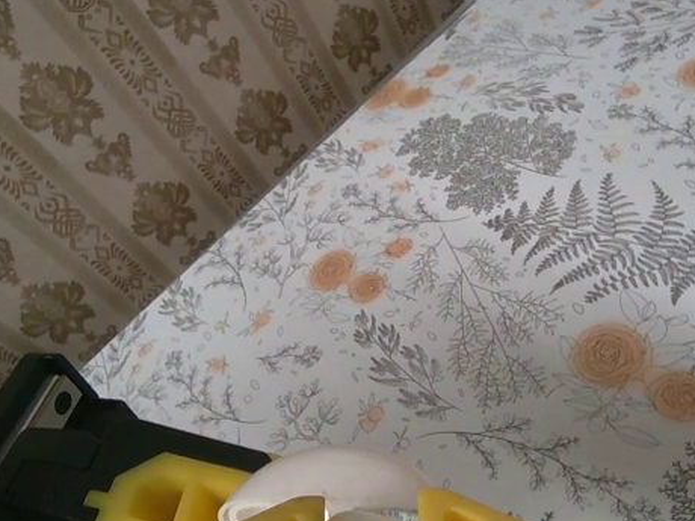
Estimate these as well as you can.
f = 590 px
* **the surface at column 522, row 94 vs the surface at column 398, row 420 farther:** surface at column 522, row 94
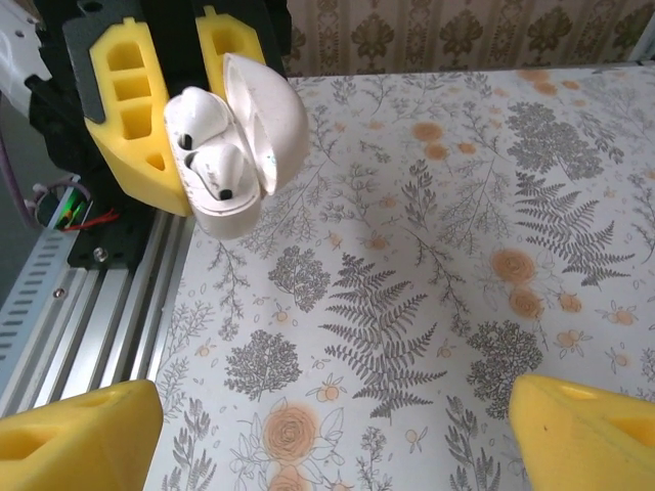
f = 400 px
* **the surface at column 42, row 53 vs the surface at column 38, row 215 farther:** surface at column 38, row 215
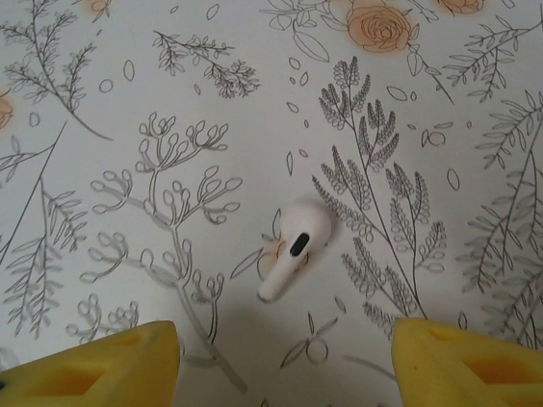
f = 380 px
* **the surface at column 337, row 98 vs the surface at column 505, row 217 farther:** surface at column 337, row 98
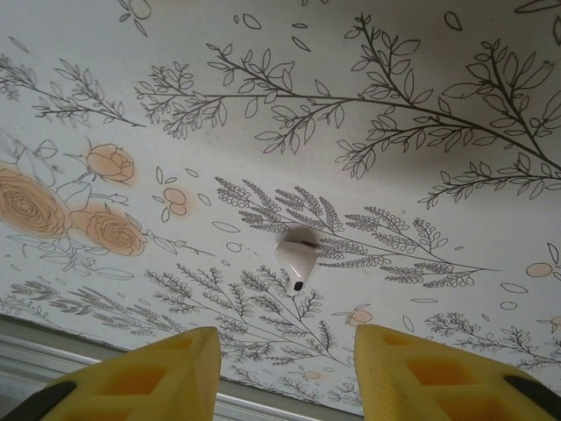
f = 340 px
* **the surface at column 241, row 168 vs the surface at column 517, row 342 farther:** surface at column 517, row 342
